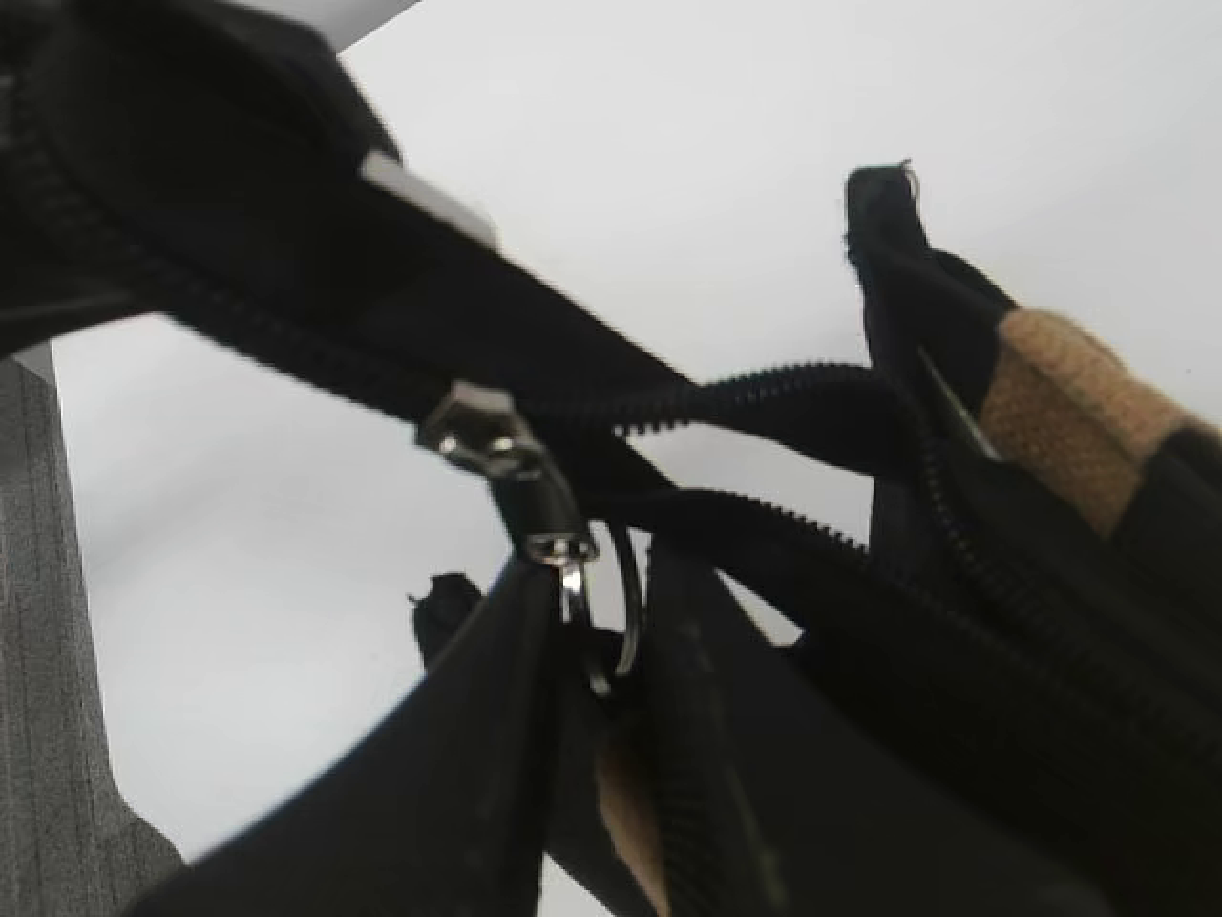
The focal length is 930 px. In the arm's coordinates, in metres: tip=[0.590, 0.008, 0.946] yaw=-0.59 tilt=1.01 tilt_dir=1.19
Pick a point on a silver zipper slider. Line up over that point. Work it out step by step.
Silver zipper slider: pixel (476, 432)
Going straight down, the gripper lands at: (798, 825)
Gap right in the image ≈ -0.005 m
Gap up in the image ≈ 0.011 m
Image right, in the arm's axes = (cos(yaw), sin(yaw)) = (cos(-0.59), sin(-0.59)) = (0.831, -0.556)
Image up, in the arm's axes = (-sin(yaw), cos(yaw)) = (0.556, 0.831)
Move = gap right × image right + gap up × image up = -0.005 × (0.831, -0.556) + 0.011 × (0.556, 0.831) = (0.002, 0.012) m
Goal = tip + move = (0.590, 0.008) + (0.002, 0.012) = (0.592, 0.020) m
Distance to move = √(0.002² + 0.012²) = 0.012 m
Lined up already (within 0.02 m)? 0.012 < 0.02, so yes
